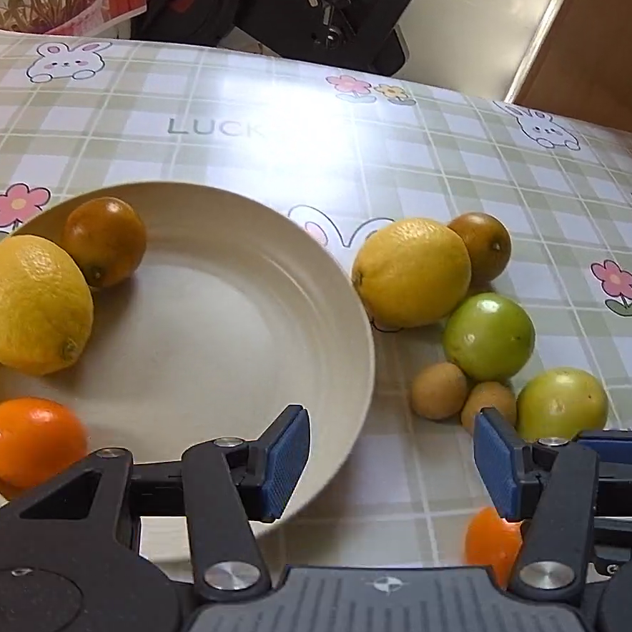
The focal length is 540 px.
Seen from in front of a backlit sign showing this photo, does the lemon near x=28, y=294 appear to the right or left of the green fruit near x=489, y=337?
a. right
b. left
b
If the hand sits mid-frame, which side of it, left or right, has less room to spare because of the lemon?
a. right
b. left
b
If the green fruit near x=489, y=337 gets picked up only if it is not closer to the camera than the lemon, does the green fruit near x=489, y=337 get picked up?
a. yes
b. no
a
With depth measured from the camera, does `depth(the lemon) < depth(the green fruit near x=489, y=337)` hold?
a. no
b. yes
b
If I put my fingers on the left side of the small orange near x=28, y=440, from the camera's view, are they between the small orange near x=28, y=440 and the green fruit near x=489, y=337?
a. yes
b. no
b
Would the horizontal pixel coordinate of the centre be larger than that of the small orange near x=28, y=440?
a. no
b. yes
b
